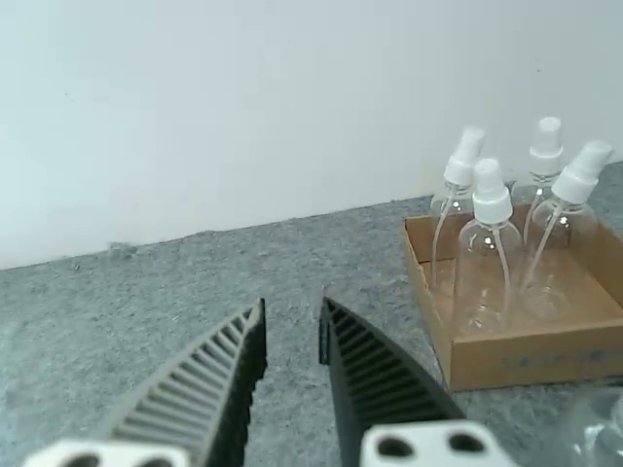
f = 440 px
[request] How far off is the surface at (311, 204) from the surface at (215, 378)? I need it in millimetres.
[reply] Looks like 454 millimetres.
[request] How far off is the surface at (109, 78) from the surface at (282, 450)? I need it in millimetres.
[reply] Looks like 383 millimetres.
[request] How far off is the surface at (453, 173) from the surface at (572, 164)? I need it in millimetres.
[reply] Looks like 77 millimetres.
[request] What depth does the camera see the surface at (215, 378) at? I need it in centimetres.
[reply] About 9.1 centimetres from the camera.
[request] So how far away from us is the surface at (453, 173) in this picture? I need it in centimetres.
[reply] It's 33.3 centimetres away.
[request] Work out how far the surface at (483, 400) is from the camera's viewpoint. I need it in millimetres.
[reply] The depth is 300 millimetres.
